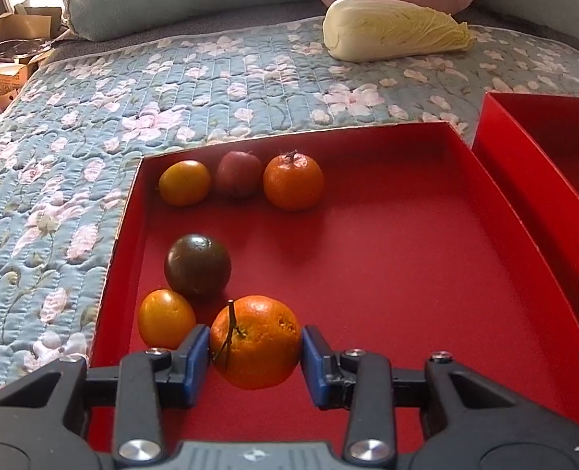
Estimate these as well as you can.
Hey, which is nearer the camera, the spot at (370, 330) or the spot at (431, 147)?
The spot at (370, 330).

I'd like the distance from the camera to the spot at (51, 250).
25.3 cm.

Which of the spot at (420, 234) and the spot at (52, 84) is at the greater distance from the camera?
The spot at (52, 84).

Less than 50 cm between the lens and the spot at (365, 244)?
Yes.

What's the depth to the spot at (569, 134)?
26.9 cm.

